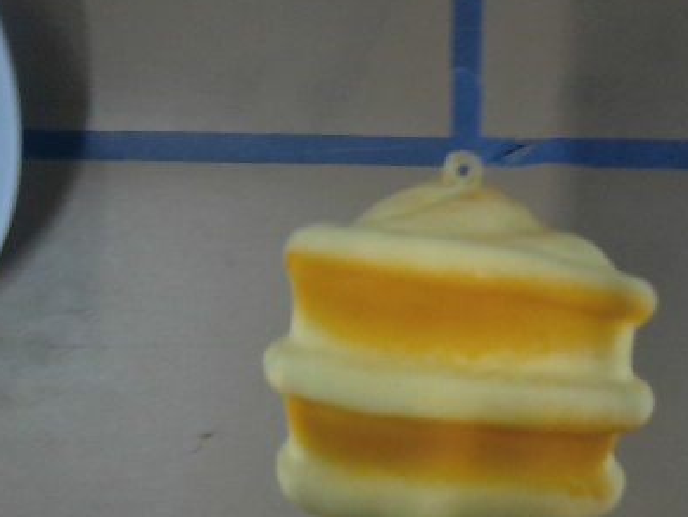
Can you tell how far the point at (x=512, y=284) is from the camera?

0.113 metres

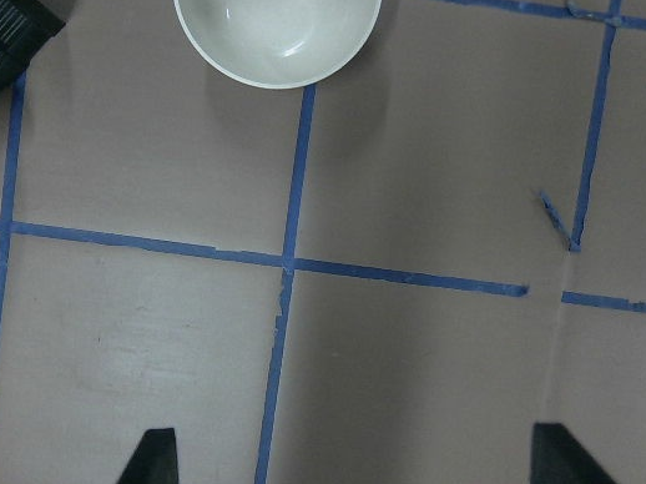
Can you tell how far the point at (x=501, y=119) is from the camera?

0.493 metres

